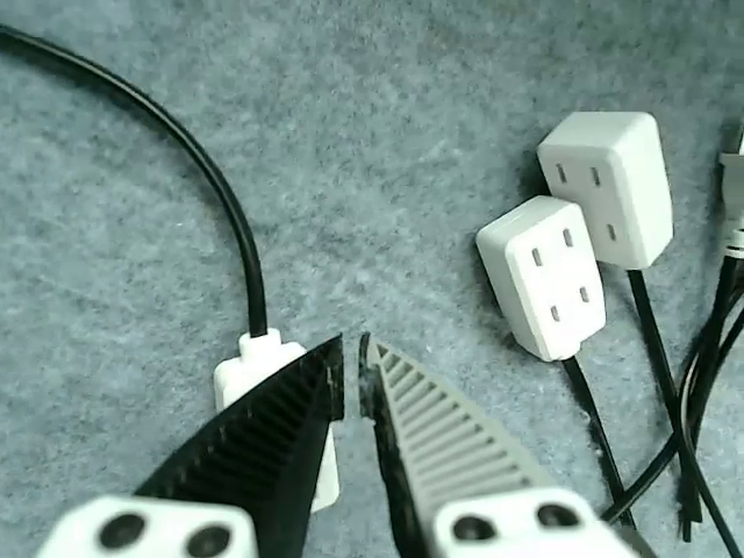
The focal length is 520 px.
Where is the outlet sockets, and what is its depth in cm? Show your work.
Pixel: (558, 273)
Endpoints: (520, 206), (575, 353)
Size in the image = √((575 - 520)² + (353 - 206)²) = 157 px
Physical size ≈ 5.3 cm
Depth = focal length × physical size / size in the image = 520 × 5.3 / 157 = 17.6 cm
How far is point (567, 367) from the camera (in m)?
0.197
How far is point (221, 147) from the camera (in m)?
0.148
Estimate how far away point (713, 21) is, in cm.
18.8
